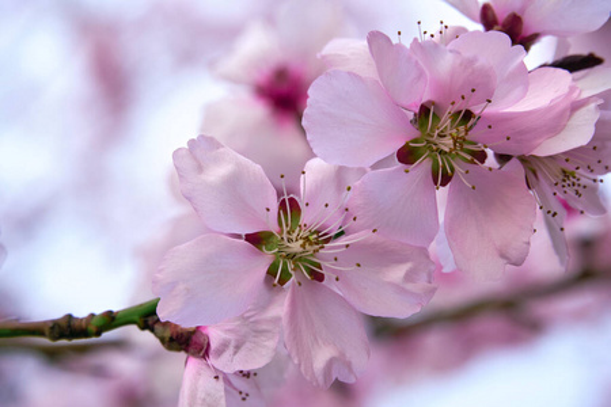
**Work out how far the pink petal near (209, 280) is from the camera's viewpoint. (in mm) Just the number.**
128

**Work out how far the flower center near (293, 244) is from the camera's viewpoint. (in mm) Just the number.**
137

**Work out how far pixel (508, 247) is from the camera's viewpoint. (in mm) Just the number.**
137

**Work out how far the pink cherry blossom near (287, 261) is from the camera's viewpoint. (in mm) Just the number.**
137

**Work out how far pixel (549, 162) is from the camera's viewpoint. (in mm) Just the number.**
142

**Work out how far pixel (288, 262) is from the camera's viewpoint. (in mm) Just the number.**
137

